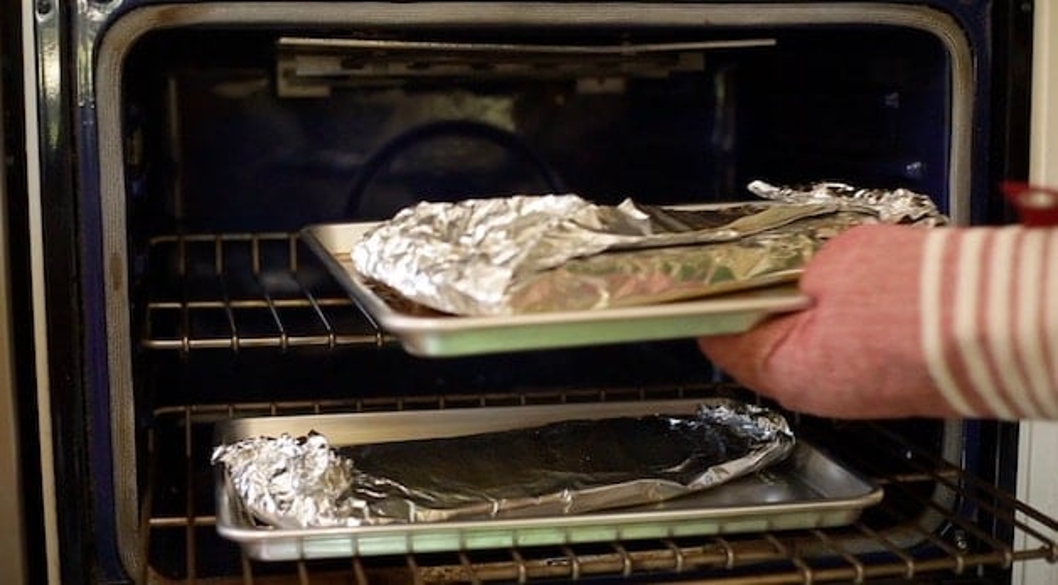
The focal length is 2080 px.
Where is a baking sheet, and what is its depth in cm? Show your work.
Pixel: (676, 516)
Edge pixels: (216, 486), (878, 491)
Size in pixels = √((878 - 216)² + (491 - 486)²) = 662 px
True size ≈ 44.5 cm
Depth = focal length × true size / size in pixels = 2080 × 44.5 / 662 = 139.8 cm
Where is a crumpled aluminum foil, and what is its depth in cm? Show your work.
Pixel: (614, 246)
Edge pixels: (356, 267), (942, 221)
Size in pixels = √((942 - 356)² + (267 - 221)²) = 588 px
True size ≈ 37.1 cm
Depth = focal length × true size / size in pixels = 2080 × 37.1 / 588 = 131.2 cm
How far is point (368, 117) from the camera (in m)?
1.774
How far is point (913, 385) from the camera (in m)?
1.222
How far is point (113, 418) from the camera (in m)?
1.403
